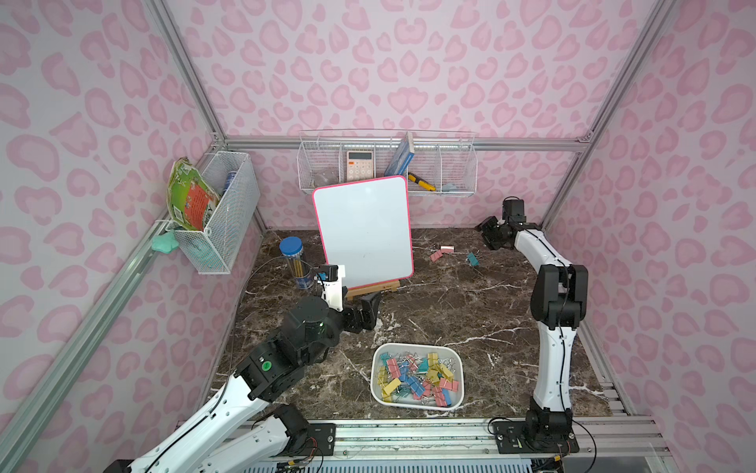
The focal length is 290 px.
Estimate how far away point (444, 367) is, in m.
0.817
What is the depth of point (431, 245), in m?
1.168
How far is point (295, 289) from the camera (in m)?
1.047
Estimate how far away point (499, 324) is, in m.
0.957
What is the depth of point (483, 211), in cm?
122.1
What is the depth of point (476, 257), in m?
1.106
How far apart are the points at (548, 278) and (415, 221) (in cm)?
70.5
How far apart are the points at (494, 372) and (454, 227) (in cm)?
60.8
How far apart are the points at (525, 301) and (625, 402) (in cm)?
37.6
